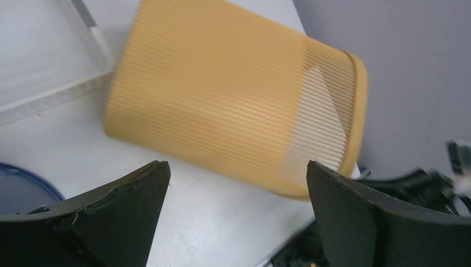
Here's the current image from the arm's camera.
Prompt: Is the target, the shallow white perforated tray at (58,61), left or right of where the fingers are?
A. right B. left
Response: B

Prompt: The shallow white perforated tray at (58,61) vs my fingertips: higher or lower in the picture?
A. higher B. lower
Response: A

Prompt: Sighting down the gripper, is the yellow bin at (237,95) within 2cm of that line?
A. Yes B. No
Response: B

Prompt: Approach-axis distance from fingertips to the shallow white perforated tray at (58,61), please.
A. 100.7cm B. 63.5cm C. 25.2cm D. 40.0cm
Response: C

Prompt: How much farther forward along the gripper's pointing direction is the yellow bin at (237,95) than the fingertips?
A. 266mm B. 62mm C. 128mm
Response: C

